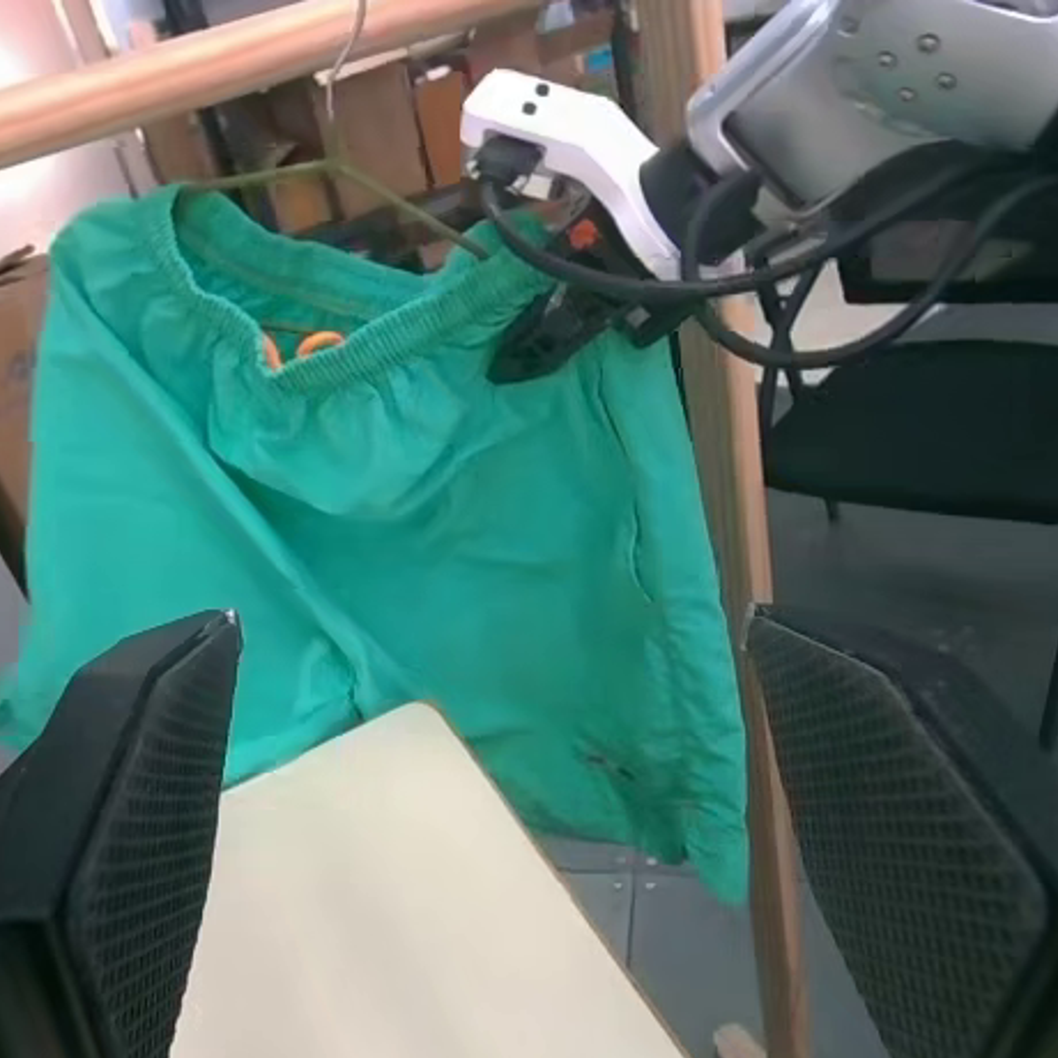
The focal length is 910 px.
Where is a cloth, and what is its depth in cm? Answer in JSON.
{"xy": [419, 530], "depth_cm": 47.4}
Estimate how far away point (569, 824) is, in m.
0.552
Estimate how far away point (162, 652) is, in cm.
8.6
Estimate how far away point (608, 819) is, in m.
0.537
